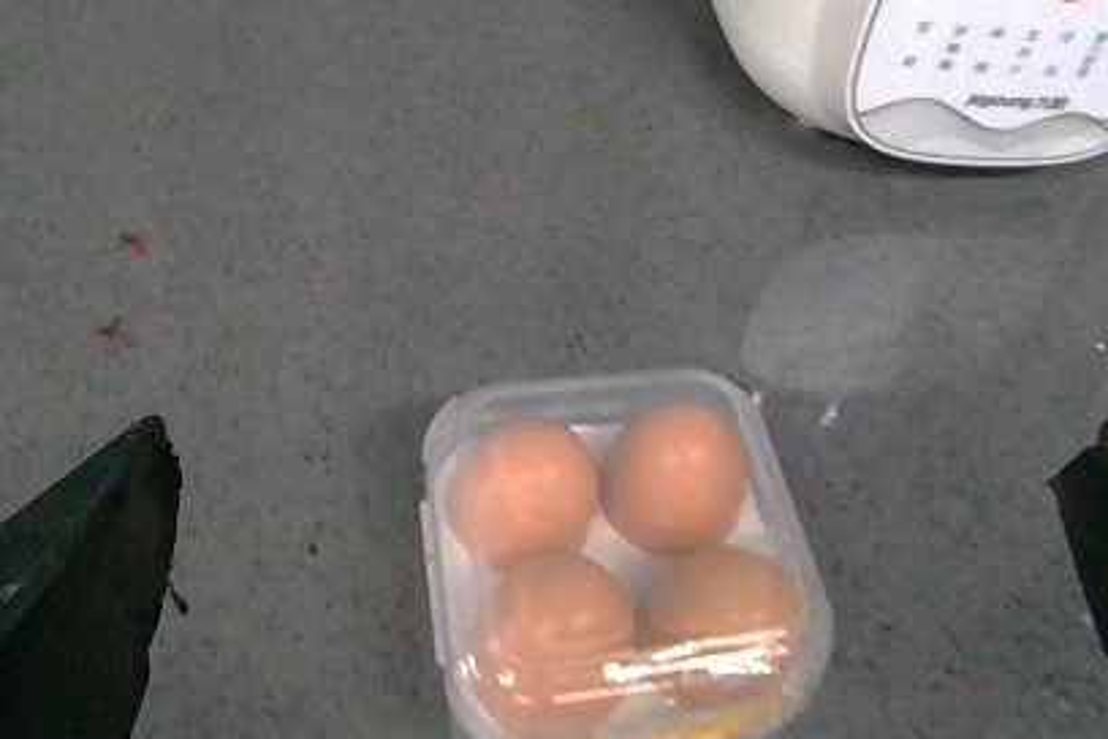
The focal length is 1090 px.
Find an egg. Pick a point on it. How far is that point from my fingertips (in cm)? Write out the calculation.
Where the fingertips would meet: pixel (614, 462), depth: about 10.2 cm
Egg: pixel (674, 468), depth: about 30.1 cm
Forward = object depth - fingertip depth = 30.1 - 10.2 = 19.9 cm
Right of the fingertips: about 3.4 cm
Down from the fingertips: about 4.4 cm
Distance = sqrt(forward^2 + right^2 + down^2) = sqrt(19.9^2 + 3.4^2 + 4.4^2) = 20.7 cm
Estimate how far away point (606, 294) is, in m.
0.42
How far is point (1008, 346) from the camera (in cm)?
42.3
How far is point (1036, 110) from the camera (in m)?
0.45
